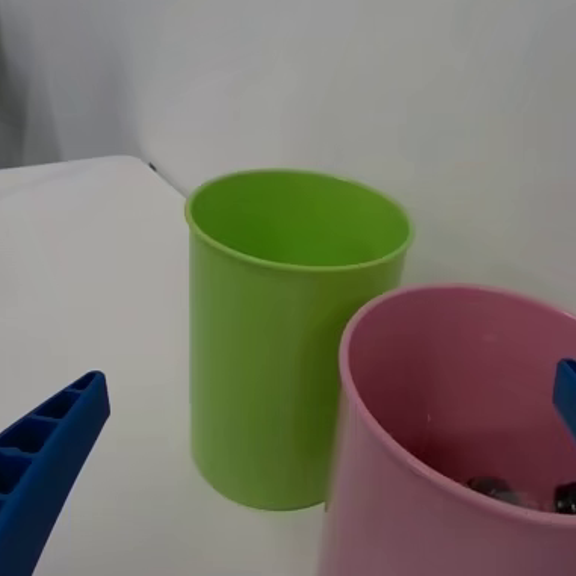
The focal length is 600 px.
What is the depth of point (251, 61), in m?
0.743
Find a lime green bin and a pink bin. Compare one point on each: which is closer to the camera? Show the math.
Lime green bin: pixel (274, 281), depth ≈ 36.2 cm
Pink bin: pixel (408, 575), depth ≈ 25.5 cm
Compare the depths: 25.5 < 36.2
Closer: pink bin
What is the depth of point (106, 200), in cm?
90.9
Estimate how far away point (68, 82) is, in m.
1.342
